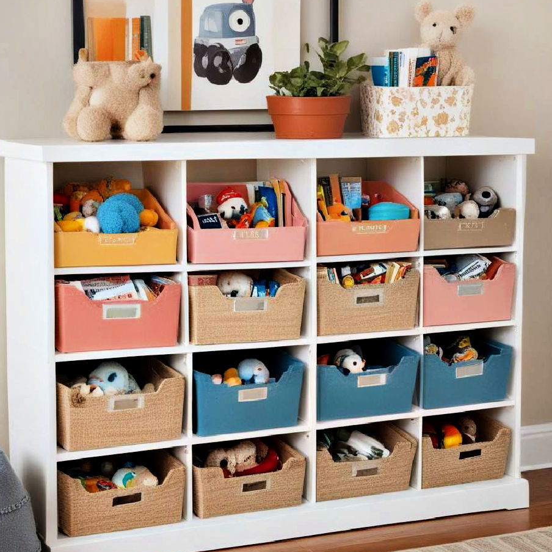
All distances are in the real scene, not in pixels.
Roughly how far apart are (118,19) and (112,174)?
1.42 feet

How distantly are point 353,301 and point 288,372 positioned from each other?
27 cm

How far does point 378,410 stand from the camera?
2.78m

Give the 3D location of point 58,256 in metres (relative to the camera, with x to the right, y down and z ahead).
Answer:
(-0.53, -0.05, 2.40)

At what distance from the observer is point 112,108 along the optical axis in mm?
2565

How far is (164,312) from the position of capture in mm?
2506

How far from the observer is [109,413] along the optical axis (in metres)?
2.48

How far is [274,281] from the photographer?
2731mm

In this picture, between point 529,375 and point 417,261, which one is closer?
point 417,261

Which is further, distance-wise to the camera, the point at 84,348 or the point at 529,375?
the point at 529,375

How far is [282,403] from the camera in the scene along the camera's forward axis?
2665mm

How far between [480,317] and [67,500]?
1.27 meters

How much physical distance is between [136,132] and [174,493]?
951mm

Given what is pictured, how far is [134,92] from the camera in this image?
2.58m

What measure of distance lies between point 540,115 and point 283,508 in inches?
60.6

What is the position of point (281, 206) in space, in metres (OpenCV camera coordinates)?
(0.02, -0.19, 2.71)

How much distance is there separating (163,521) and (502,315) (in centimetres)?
114

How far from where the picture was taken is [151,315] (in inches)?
98.2

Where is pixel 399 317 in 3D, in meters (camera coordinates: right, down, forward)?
(0.35, 0.12, 2.76)

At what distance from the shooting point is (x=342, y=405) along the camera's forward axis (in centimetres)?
274
